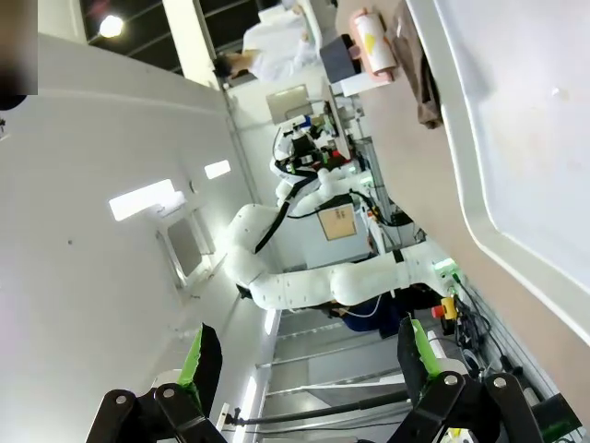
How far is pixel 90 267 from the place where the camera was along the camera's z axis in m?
1.95

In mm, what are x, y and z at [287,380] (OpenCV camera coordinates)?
(-94, 1857, 3830)

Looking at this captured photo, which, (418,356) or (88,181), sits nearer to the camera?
(418,356)

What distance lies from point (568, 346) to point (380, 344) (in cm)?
386.6

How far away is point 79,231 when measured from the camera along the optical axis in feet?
6.34

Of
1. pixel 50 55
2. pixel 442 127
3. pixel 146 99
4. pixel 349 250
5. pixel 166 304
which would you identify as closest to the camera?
pixel 442 127

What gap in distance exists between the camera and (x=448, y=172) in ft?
1.48

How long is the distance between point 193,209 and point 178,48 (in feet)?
11.03

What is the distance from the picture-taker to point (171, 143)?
3580 mm

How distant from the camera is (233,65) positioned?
2.13 meters

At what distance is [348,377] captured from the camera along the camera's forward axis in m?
3.50

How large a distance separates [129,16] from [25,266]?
531.8cm

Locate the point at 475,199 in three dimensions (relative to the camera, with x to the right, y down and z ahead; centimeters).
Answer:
(20.4, -3.2, 34.3)

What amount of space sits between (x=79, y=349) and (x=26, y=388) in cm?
48.7

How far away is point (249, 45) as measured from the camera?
2.04m

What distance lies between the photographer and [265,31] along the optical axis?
77.44 inches

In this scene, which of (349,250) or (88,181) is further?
(349,250)

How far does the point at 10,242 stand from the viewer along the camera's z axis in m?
1.35

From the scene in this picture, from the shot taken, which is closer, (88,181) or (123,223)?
(88,181)

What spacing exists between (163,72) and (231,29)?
2.01 m

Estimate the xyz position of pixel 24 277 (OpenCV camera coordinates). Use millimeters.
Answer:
(-1476, 268, 1398)

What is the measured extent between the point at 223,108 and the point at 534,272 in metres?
5.87

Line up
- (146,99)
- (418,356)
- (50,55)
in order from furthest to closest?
1. (146,99)
2. (50,55)
3. (418,356)
